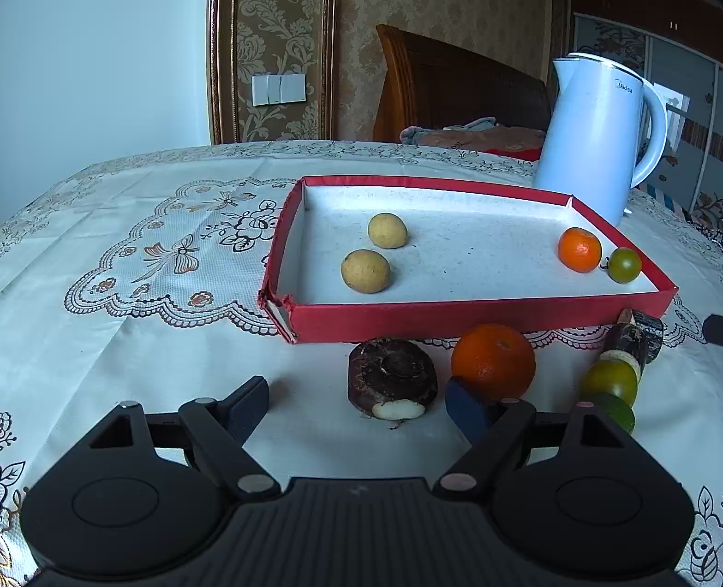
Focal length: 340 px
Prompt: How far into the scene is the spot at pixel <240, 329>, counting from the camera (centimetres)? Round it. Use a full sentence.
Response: In this image, the depth of the spot at pixel <240, 329> is roughly 19 centimetres.

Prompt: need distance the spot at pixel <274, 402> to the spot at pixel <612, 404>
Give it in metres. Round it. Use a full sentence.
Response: The segment joining the spot at pixel <274, 402> and the spot at pixel <612, 404> has a length of 0.16 metres.

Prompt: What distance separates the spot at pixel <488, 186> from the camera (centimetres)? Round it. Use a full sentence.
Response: The distance from the camera to the spot at pixel <488, 186> is 34 centimetres.

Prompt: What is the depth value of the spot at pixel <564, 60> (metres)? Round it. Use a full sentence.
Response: The range from the camera to the spot at pixel <564, 60> is 0.32 metres.

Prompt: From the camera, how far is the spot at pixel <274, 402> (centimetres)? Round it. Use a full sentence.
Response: From where the picture was taken, the spot at pixel <274, 402> is about 16 centimetres away.

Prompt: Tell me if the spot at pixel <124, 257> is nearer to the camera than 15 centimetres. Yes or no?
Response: No

